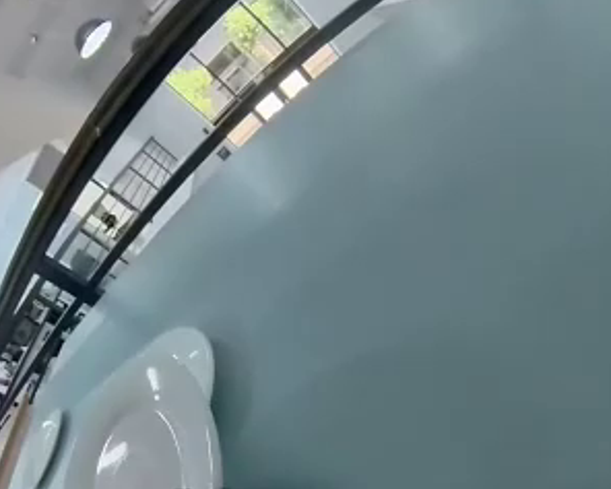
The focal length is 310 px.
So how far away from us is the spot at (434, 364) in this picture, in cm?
12.0 cm.
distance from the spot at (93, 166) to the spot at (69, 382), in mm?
483 mm.
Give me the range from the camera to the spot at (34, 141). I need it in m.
3.223 m.
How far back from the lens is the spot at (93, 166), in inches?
24.1 in.
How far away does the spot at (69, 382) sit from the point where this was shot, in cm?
40.6 cm.
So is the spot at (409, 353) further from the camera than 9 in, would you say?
No.
